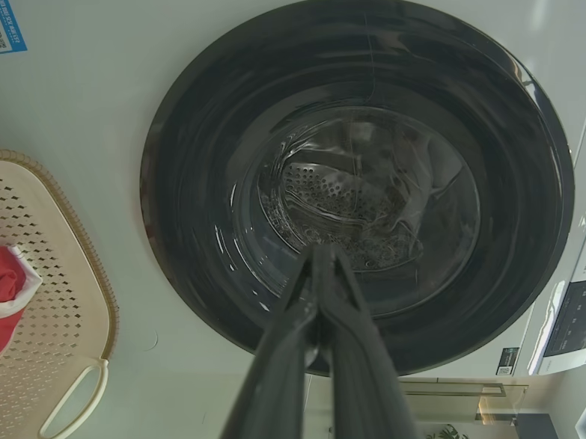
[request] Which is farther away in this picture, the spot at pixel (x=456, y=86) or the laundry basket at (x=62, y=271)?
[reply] The laundry basket at (x=62, y=271) sits farther back.
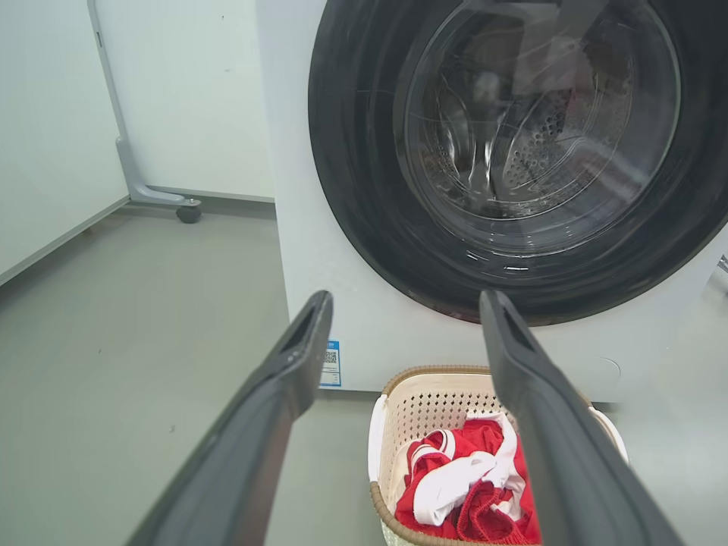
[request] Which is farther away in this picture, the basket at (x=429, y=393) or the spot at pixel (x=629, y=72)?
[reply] The basket at (x=429, y=393) sits farther back.
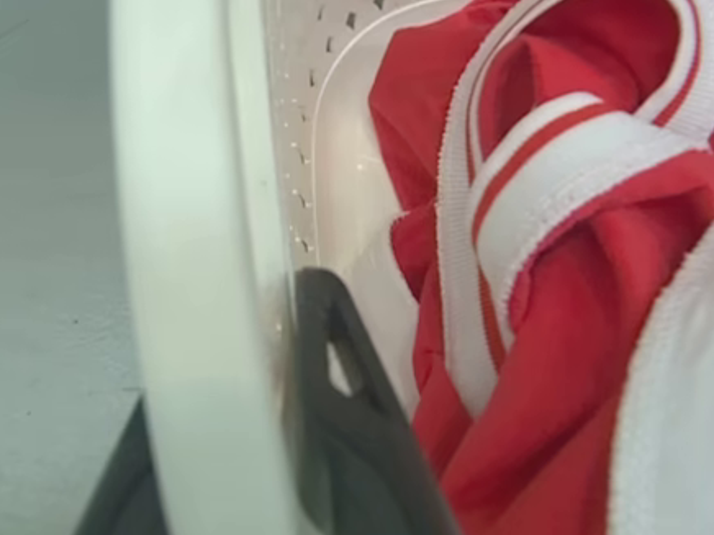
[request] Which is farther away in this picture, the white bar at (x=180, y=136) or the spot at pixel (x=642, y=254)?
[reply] The spot at pixel (x=642, y=254) sits farther back.
